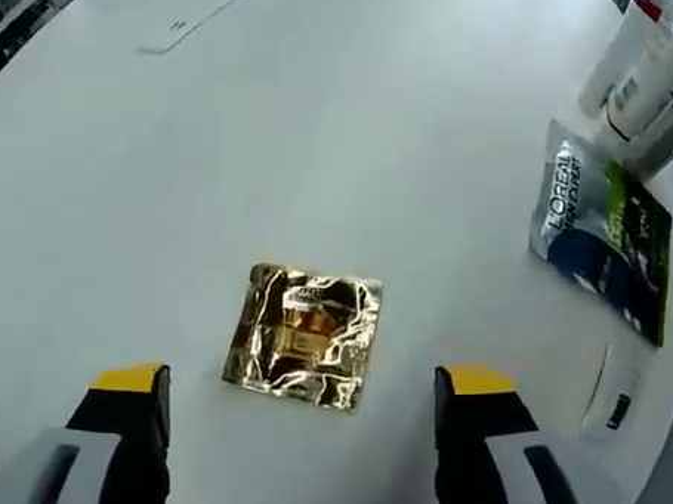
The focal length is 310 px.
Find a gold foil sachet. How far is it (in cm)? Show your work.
Pixel: (305, 334)
Endpoints: (239, 317), (372, 349)
Size in the image = √((372 − 239)² + (349 − 317)²) = 137 px
Physical size ≈ 6.5 cm
Depth = focal length × physical size ÷ size in the image = 310 × 6.5 ÷ 137 = 14.7 cm
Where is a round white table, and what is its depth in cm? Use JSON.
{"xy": [268, 96], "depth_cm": 20.0}
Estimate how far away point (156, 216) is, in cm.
17.5
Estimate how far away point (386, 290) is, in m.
0.144
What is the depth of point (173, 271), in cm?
16.0
